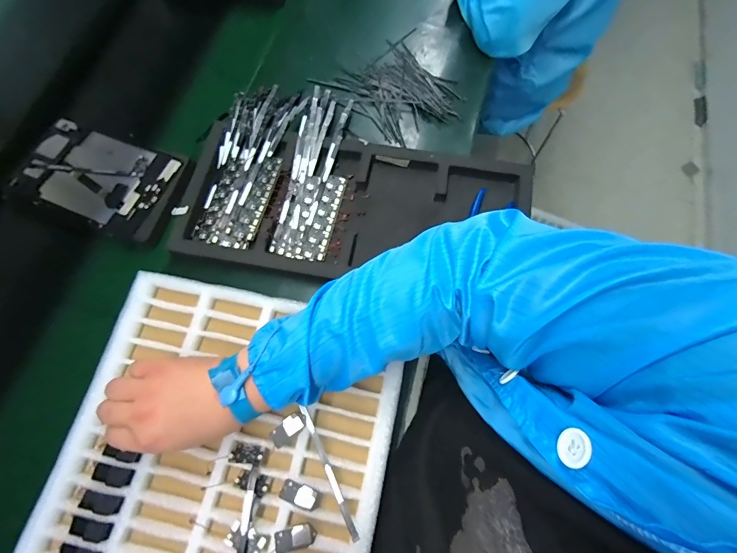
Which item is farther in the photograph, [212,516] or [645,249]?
[212,516]

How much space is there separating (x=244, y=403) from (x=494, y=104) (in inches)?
34.64

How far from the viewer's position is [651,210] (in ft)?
4.563

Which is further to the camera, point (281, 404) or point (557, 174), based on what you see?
point (557, 174)

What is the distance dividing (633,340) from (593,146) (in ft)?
4.958

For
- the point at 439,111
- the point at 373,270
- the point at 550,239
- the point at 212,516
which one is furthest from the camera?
the point at 439,111

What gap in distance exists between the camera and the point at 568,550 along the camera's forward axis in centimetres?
18.7

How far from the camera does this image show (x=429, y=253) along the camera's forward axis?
1.040ft

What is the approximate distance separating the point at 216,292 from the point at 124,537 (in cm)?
26.6

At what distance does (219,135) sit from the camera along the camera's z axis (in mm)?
563

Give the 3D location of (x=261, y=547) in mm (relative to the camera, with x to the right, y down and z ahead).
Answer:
(-105, 267, 360)

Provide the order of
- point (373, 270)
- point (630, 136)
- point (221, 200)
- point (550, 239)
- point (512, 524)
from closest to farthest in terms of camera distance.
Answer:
point (512, 524), point (550, 239), point (373, 270), point (221, 200), point (630, 136)

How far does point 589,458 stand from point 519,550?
78mm

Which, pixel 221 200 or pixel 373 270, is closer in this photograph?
pixel 373 270

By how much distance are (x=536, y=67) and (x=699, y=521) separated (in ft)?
2.909

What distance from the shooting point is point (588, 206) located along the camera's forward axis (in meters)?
1.509

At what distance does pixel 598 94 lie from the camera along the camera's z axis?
1307 millimetres

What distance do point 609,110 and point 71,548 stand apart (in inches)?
69.06

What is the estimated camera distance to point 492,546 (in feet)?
0.755

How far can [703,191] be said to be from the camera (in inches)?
55.03

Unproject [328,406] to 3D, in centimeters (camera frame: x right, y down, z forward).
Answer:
(-4.4, 14.5, 40.7)

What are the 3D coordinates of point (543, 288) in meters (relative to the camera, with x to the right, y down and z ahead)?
(0.118, 0.008, 0.246)

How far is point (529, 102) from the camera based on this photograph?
897 mm
